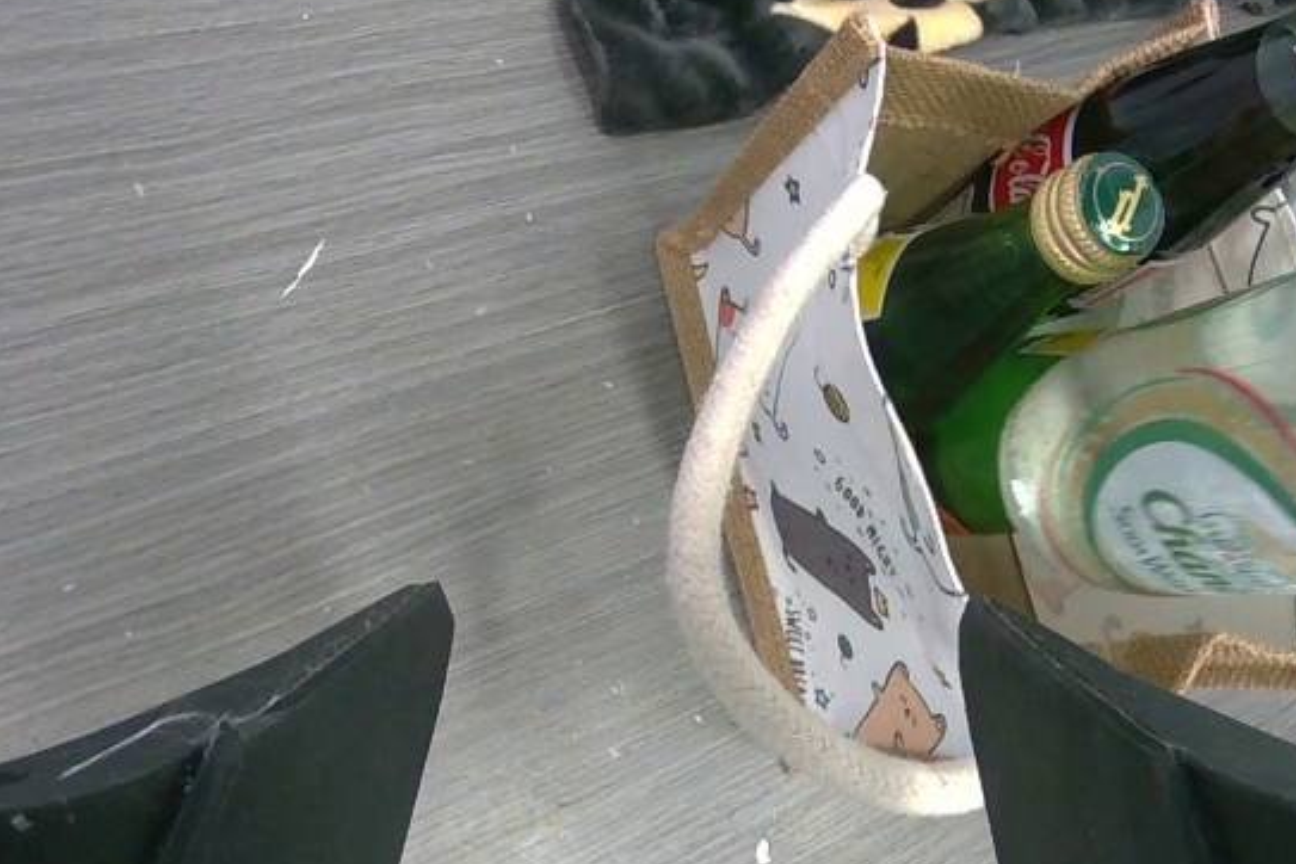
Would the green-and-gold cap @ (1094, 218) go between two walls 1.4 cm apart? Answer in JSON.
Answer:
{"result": false}
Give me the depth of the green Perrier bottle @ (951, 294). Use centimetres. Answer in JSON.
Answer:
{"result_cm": 25.1}
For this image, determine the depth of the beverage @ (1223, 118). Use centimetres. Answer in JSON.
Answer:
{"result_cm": 23.0}
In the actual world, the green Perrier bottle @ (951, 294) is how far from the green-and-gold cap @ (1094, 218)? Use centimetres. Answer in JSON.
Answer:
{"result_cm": 4.9}
